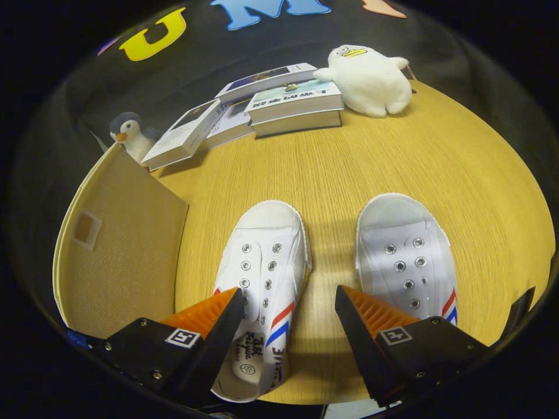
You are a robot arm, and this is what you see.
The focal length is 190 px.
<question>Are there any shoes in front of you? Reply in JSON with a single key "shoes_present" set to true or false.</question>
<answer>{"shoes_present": true}</answer>
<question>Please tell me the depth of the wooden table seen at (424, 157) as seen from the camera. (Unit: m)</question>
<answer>Estimated at 0.211 metres.</answer>
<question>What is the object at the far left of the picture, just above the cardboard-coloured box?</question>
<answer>a penguin plush toy</answer>
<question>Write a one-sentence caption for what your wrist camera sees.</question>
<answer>A gripper with orange fingers reaches toward a pair of white sneakers on a wooden surface, with books and plush toys behind them.</answer>
